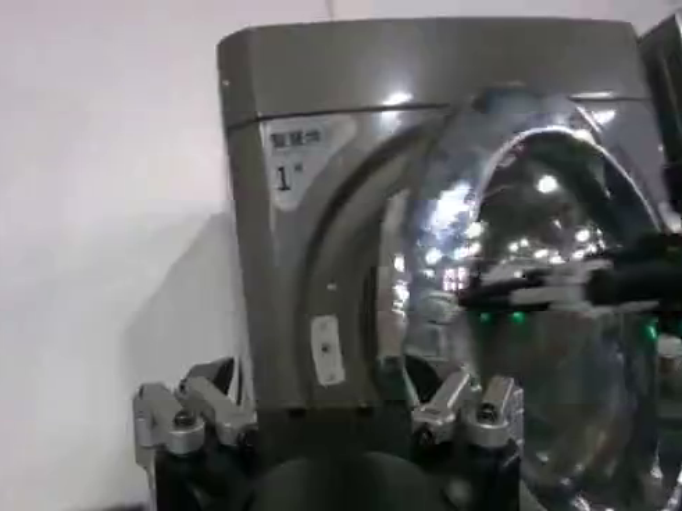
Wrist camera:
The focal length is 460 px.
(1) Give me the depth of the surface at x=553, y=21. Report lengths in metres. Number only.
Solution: 0.73
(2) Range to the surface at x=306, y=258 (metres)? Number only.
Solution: 0.58
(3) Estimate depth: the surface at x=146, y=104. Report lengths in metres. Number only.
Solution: 1.41
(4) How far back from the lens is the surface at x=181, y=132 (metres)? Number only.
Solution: 1.42
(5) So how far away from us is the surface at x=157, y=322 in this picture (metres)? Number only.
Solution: 1.28
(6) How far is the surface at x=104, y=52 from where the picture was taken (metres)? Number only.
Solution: 1.41
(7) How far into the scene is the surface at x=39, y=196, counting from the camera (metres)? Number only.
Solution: 1.26
